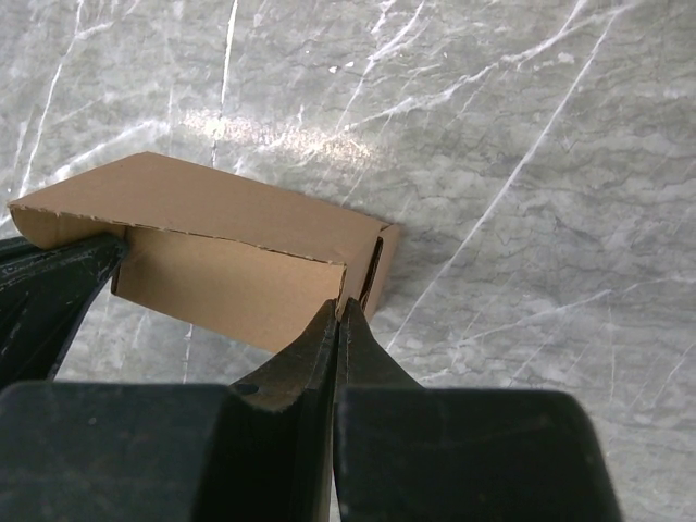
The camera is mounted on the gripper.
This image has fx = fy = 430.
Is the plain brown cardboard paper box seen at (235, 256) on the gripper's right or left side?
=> left
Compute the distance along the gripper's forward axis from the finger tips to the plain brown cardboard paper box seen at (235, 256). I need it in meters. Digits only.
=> 0.033
